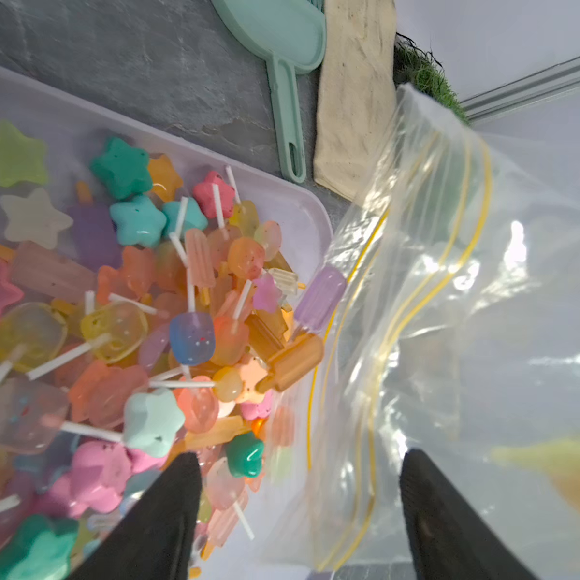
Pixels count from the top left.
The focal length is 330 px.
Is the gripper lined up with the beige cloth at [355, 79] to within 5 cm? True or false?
false
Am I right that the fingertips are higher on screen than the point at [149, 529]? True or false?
true
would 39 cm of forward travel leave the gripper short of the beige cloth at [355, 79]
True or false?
false
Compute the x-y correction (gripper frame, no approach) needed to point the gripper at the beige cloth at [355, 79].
5.9 cm to the right, 11.2 cm up
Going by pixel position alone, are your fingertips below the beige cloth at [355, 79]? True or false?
true
